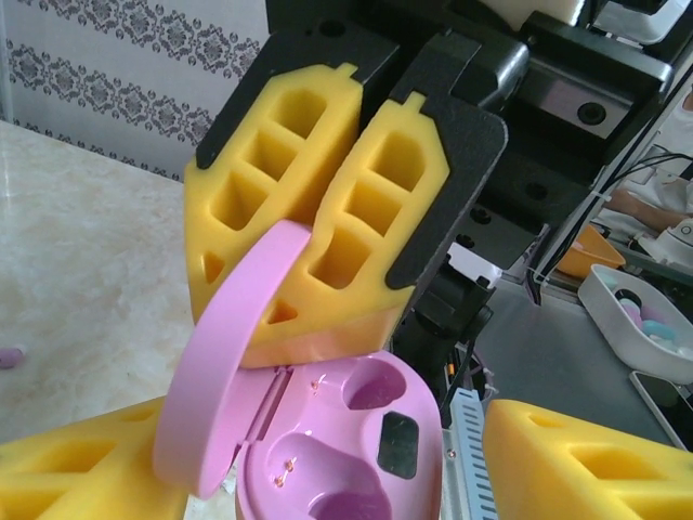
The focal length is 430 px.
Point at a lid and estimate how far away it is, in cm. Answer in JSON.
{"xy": [234, 348], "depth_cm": 5.8}
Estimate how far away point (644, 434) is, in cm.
57.3
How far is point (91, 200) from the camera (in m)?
0.59
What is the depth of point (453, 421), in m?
0.48
